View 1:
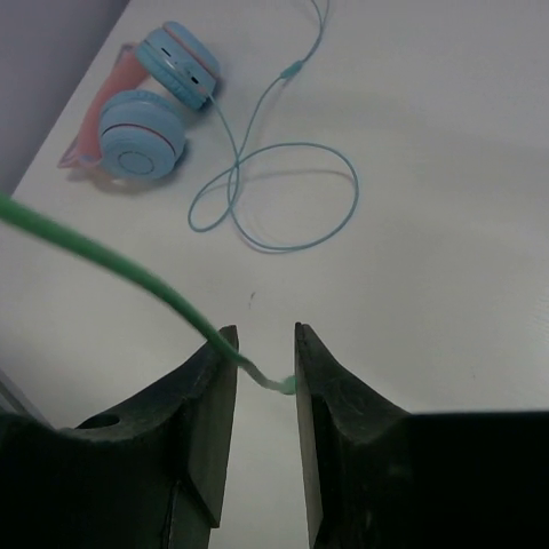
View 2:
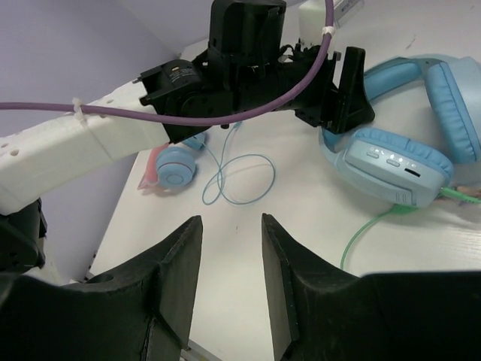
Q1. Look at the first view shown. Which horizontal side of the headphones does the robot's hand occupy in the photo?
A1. Right.

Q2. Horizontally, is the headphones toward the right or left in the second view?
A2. Right.

